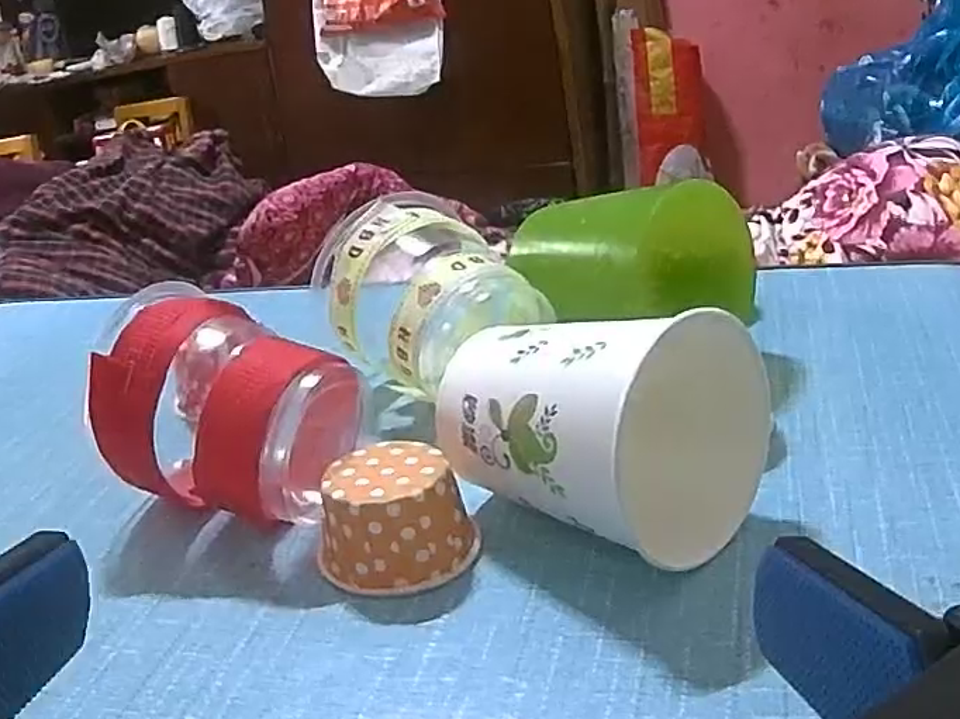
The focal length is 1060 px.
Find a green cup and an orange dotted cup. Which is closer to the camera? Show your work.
Green cup: at (635, 253), depth: about 35.9 cm
Orange dotted cup: at (393, 521), depth: about 28.0 cm
Comparison: 28.0 < 35.9
Closer to the camera: orange dotted cup
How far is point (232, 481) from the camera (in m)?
0.305
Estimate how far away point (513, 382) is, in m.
0.284
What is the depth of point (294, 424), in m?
0.307
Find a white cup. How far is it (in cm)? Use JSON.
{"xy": [635, 432], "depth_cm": 25.0}
